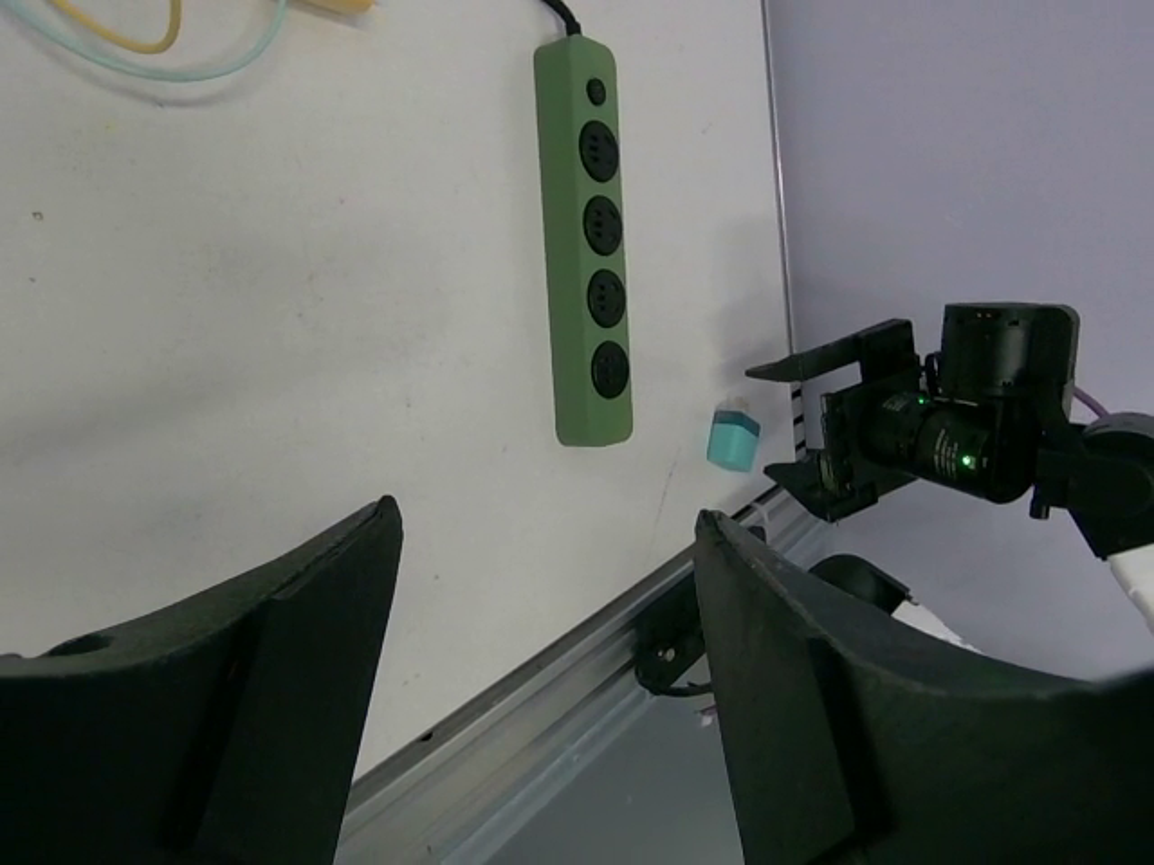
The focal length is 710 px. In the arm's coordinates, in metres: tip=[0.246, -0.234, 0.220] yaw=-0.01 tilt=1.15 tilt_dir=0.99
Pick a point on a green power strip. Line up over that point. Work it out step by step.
Green power strip: pixel (574, 67)
Going straight down, the gripper lands at: (163, 476)
Gap right in the image ≈ 0.208 m
Gap up in the image ≈ 0.237 m
Image right, in the arm's axes = (cos(yaw), sin(yaw)) = (cos(-0.01), sin(-0.01)) = (1.000, -0.010)
Image up, in the arm's axes = (-sin(yaw), cos(yaw)) = (0.010, 1.000)
Move = gap right * image right + gap up * image up = 0.208 * (1.000, -0.010) + 0.237 * (0.010, 1.000) = (0.210, 0.235) m
Target = tip + move = (0.246, -0.234) + (0.210, 0.235) = (0.456, 0.001) m
Distance to move = sqrt(0.210^2 + 0.235^2) = 0.315 m
Lined up already (within 0.02 m)? 0.315 >= 0.02, so no
